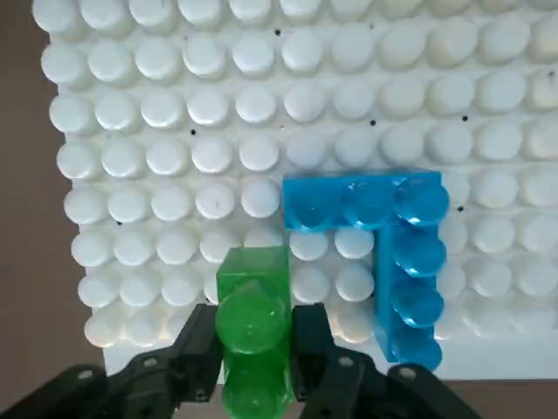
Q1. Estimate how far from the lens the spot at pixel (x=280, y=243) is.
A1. 0.235 m

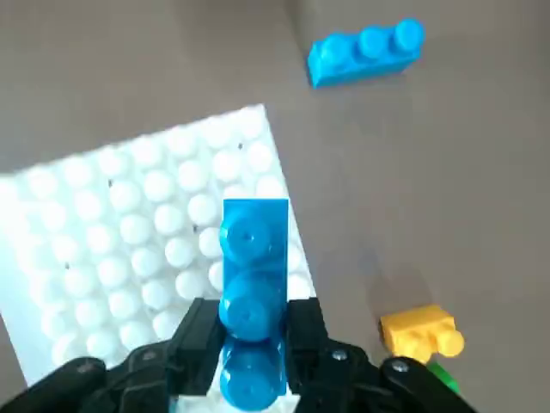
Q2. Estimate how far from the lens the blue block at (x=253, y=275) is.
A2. 0.132 m

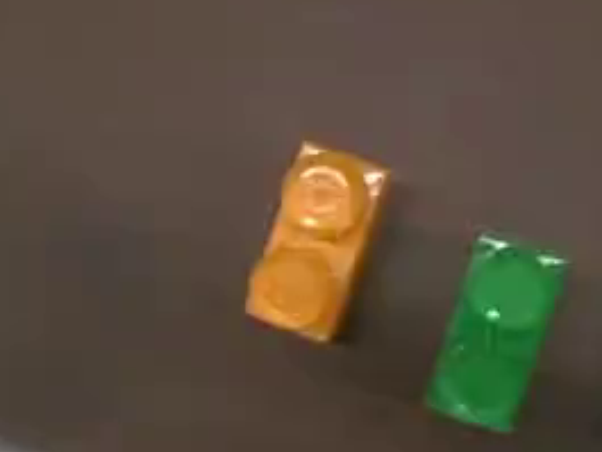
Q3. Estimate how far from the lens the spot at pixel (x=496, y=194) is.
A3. 0.327 m

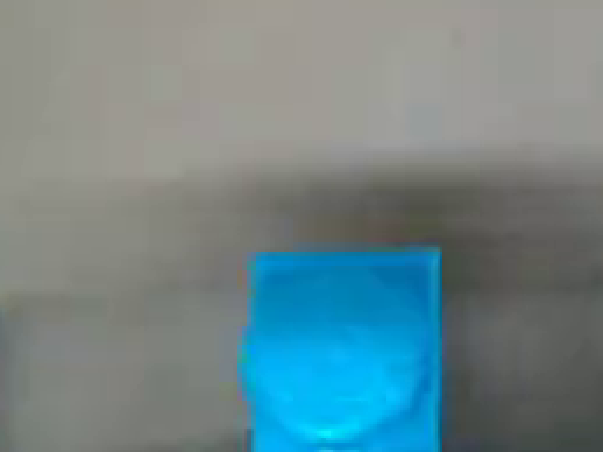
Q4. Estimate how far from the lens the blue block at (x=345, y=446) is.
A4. 0.131 m

